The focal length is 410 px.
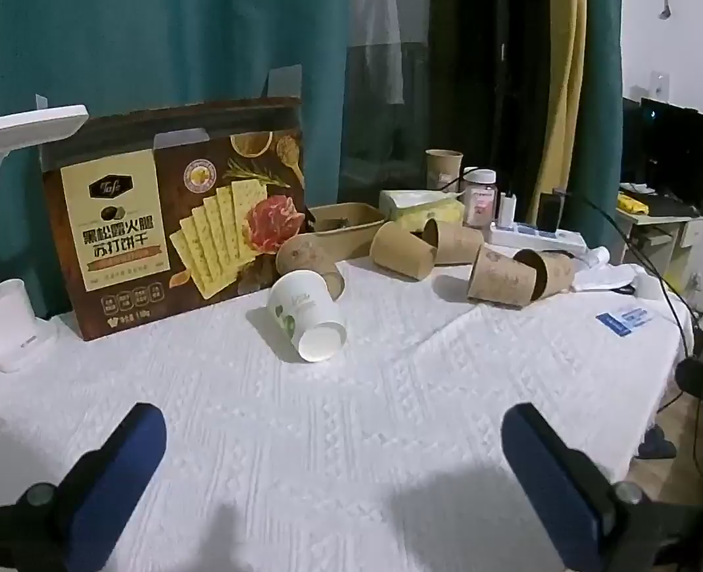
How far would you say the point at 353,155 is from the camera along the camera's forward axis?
1455 millimetres

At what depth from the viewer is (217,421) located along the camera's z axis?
337mm

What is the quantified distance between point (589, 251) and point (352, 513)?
61.9 centimetres

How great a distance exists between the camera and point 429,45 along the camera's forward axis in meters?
1.23

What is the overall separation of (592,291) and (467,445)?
0.39 meters

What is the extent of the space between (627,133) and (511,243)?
1.27 metres

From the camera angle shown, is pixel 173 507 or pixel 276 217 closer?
pixel 173 507

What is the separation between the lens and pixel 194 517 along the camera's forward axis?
0.803 ft

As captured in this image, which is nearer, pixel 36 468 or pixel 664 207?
pixel 36 468

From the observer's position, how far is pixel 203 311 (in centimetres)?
50.5

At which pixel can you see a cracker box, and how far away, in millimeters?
(179, 216), 447 millimeters

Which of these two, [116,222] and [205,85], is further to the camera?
[205,85]

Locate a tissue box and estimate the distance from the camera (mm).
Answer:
[418,208], 638 mm

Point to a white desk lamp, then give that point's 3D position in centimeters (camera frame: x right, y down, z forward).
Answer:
[7,315], at (-42.6, 3.6, 36.6)

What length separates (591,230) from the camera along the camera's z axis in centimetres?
108.5

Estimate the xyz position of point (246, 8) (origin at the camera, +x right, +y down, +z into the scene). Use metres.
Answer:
(-0.149, -0.410, 0.480)

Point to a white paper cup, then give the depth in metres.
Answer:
(308, 317), 0.405 metres

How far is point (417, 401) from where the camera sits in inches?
14.60

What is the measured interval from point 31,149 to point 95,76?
0.436 feet

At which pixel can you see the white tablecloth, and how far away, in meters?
(370, 433), 0.334 meters

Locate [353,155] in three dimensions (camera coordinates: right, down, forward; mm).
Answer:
(10, -488, 1455)

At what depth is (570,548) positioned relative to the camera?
6.5cm
